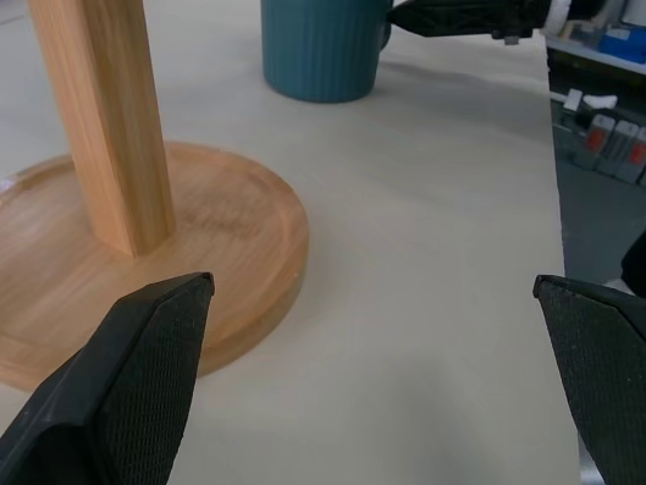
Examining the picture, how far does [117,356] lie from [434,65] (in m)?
0.364

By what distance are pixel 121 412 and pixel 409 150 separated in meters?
0.230

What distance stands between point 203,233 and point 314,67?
150mm

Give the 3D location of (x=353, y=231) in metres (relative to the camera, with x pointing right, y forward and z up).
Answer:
(0.013, 0.210, 0.005)

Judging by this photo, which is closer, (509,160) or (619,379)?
(619,379)

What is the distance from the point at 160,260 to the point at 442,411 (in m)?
0.106

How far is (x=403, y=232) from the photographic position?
0.212 m

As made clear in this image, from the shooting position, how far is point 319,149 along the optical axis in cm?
25.9

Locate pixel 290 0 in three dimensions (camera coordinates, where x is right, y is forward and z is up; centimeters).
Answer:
(-1.8, 26.5, 13.2)

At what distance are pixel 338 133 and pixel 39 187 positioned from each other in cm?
15.1

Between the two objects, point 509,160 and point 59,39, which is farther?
point 509,160

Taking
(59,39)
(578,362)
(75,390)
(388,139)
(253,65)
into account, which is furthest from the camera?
(253,65)

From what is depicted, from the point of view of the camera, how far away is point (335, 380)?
15.1cm

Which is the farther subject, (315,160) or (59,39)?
(315,160)

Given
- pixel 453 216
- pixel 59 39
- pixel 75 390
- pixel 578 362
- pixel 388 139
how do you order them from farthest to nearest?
pixel 388 139 → pixel 453 216 → pixel 59 39 → pixel 578 362 → pixel 75 390

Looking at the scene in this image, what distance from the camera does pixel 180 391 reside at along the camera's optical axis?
0.084 meters

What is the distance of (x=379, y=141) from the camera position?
0.273m

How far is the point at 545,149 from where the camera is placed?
287 mm

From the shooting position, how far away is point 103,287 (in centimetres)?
15.9

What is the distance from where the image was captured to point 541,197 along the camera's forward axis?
24.7 cm

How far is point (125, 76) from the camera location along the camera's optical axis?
136 mm

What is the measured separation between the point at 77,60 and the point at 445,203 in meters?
0.164

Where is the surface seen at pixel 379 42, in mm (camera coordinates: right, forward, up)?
(34, 295, 123)
